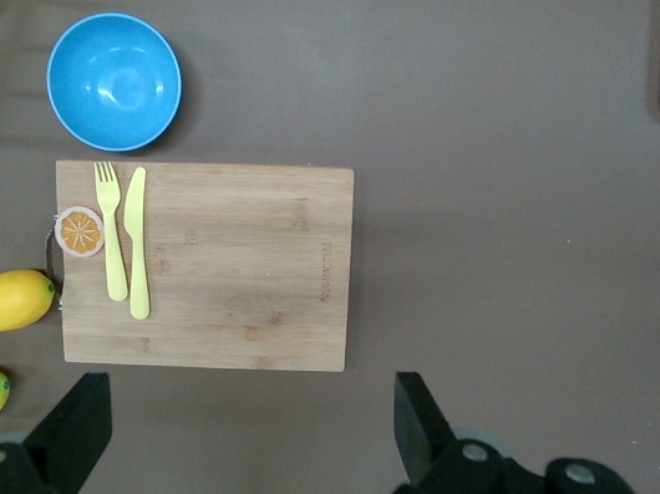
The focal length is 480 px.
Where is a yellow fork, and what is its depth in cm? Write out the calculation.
Location: (112, 233)
Endpoints: (105, 161), (119, 300)
Span in pixels = √((119 − 105)² + (300 − 161)²) = 140 px
True span ≈ 15.7 cm
Depth = focal length × true span / span in pixels = 480 × 15.7 / 140 = 53.8 cm
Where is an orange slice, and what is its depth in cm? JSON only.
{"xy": [79, 233], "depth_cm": 53.7}
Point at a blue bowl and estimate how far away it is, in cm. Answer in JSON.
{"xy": [115, 81], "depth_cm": 51.7}
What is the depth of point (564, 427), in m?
0.582
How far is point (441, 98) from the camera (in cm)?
53.0
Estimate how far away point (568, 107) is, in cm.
53.0
